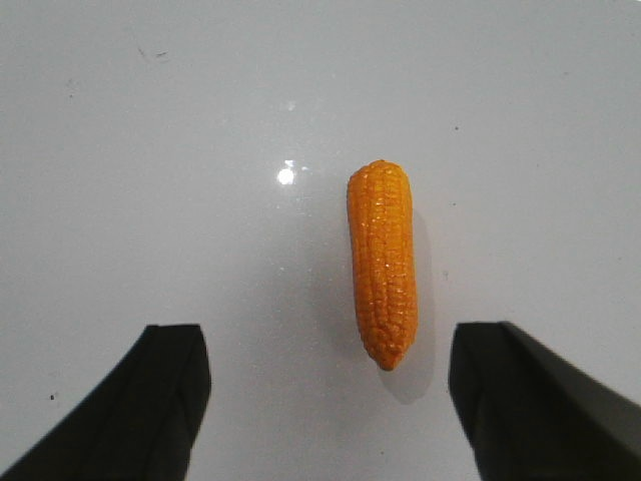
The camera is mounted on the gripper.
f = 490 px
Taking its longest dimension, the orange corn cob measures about thirteen centimetres.
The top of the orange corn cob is five centimetres above the table.
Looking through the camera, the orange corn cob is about thirty-one centimetres away.
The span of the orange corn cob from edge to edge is four centimetres.
